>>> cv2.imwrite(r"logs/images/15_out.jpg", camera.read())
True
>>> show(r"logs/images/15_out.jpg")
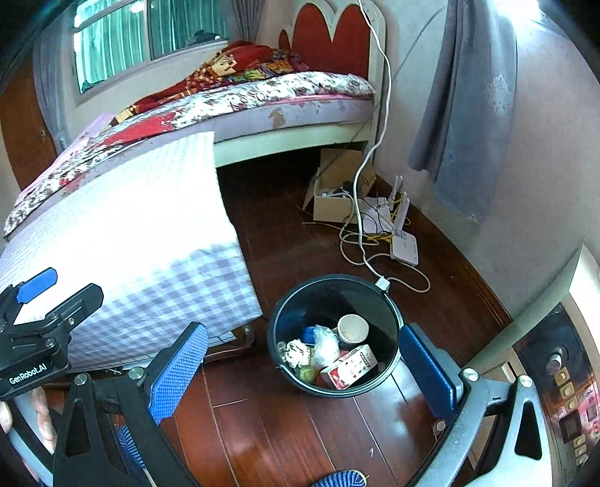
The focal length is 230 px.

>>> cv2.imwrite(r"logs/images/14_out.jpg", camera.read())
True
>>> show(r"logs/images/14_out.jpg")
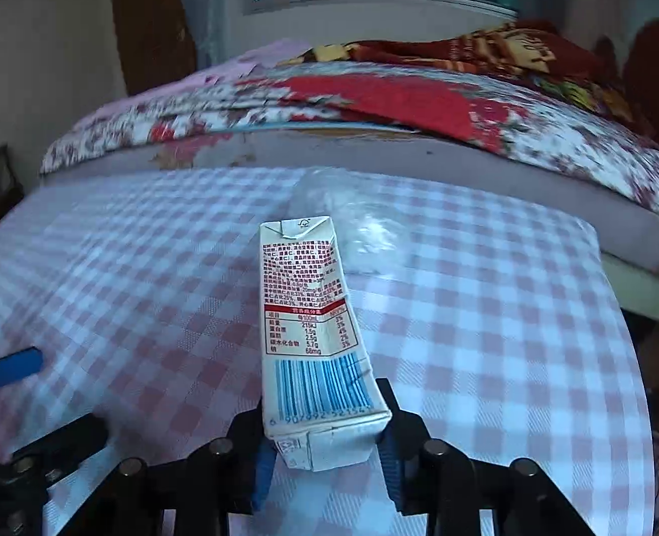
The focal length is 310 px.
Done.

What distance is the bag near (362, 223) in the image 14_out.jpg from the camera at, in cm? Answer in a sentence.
The estimated depth of the bag near (362, 223) in the image 14_out.jpg from the camera is 17.9 cm.
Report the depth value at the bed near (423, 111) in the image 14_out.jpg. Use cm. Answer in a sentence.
Relative to the camera, the bed near (423, 111) in the image 14_out.jpg sits at a depth of 33.2 cm.
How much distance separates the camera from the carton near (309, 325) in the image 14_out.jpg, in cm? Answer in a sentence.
The estimated depth of the carton near (309, 325) in the image 14_out.jpg from the camera is 10.7 cm.
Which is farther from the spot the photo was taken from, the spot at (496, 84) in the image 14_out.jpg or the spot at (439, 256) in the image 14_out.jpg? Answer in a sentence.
Between the spot at (496, 84) in the image 14_out.jpg and the spot at (439, 256) in the image 14_out.jpg, the more distant from the lens is the spot at (496, 84) in the image 14_out.jpg.
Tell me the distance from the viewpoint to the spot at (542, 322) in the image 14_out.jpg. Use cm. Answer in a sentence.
In camera coordinates, the spot at (542, 322) in the image 14_out.jpg has a depth of 15.9 cm.
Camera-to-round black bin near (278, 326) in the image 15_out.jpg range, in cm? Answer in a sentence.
The distance from the camera to the round black bin near (278, 326) in the image 15_out.jpg comes out to 40.2 cm.
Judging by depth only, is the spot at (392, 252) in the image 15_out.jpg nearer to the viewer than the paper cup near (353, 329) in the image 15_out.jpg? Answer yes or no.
no
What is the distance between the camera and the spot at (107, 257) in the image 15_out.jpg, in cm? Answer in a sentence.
Along the camera's viewing axis, the spot at (107, 257) in the image 15_out.jpg is 24.7 cm out.
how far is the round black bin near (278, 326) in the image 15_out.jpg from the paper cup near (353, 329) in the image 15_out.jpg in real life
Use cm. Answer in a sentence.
Measured in 3D, the distance from the paper cup near (353, 329) in the image 15_out.jpg to the round black bin near (278, 326) in the image 15_out.jpg is 18.1 cm.
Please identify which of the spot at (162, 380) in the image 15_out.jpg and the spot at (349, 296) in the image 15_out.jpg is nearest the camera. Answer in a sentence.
Comparing the spot at (162, 380) in the image 15_out.jpg and the spot at (349, 296) in the image 15_out.jpg, the smaller distance from the camera belongs to the spot at (162, 380) in the image 15_out.jpg.
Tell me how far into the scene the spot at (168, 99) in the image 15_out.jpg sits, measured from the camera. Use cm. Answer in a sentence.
Measured from the camera, the spot at (168, 99) in the image 15_out.jpg is 103.1 cm away.
